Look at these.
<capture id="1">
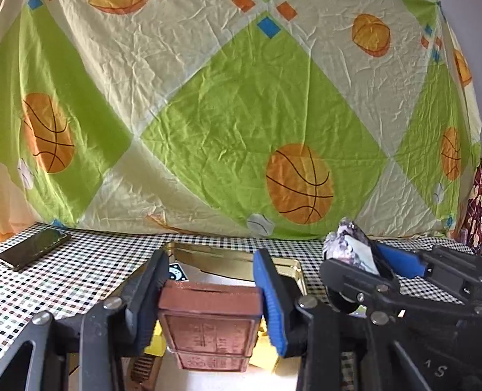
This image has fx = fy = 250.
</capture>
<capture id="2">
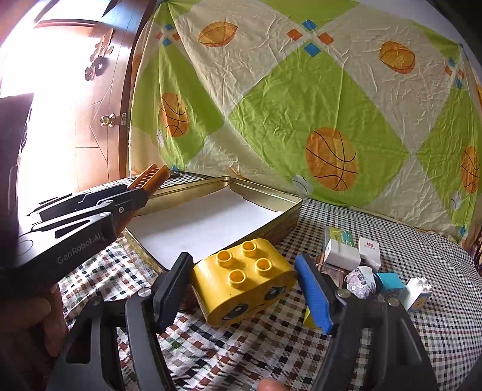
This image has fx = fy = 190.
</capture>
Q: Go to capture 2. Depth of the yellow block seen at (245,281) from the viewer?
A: approx. 8.8 centimeters
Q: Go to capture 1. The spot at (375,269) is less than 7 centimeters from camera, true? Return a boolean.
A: false
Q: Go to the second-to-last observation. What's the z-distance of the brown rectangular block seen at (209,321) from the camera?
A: approx. 8.7 centimeters
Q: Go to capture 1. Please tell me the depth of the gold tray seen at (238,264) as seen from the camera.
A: approx. 35.0 centimeters
